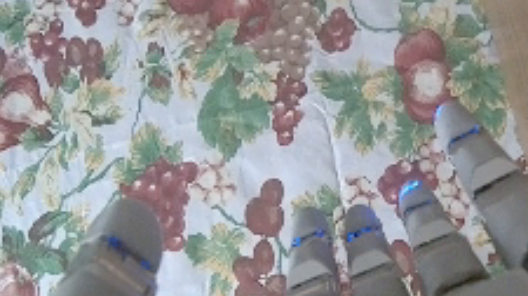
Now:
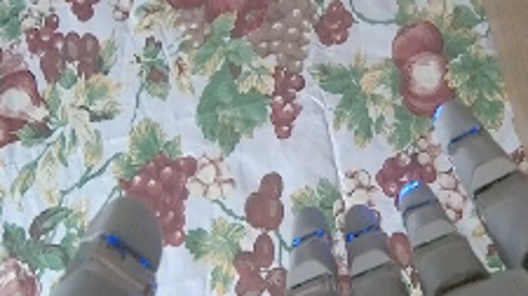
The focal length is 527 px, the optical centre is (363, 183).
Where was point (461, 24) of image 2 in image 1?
[463, 33]
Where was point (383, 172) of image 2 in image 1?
[384, 179]
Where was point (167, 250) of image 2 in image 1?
[166, 254]
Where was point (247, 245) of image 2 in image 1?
[247, 251]
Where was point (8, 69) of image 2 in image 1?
[11, 73]
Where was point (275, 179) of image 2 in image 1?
[276, 185]
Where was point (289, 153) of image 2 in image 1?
[290, 159]
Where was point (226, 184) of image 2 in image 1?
[226, 189]
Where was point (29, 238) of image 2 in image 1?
[28, 242]
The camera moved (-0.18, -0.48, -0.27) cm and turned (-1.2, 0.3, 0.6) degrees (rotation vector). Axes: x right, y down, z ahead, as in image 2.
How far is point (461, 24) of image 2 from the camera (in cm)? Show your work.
Match in image 1: (463, 33)
Lens distortion: small, but non-square pixels can throw off triangulation
Depth ≈ 54.5 cm
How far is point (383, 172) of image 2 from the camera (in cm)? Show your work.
Match in image 1: (384, 179)
Lens distortion: small
Corrected for the turn = (384, 179) rotated by (1.2, -0.3, -0.6) degrees = (381, 168)
Shift in y = 168 − 172 = -4 px, too small to triangulate
Depth ≈ 52.7 cm
